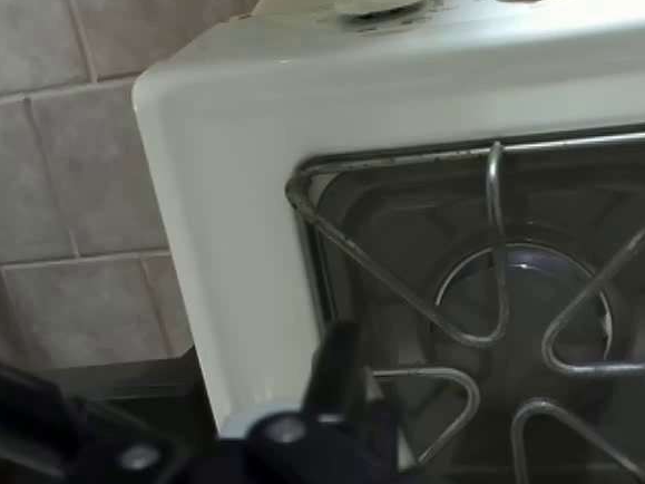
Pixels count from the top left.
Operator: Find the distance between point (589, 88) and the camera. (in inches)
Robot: Depth: 15.3 in.
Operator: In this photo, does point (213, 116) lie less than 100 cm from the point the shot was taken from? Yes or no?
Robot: Yes
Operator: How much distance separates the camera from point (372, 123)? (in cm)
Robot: I'd say 42.4 cm.
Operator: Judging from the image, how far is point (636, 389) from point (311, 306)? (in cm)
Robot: It comes to 18.7 cm.
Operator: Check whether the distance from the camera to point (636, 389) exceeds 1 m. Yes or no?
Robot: No
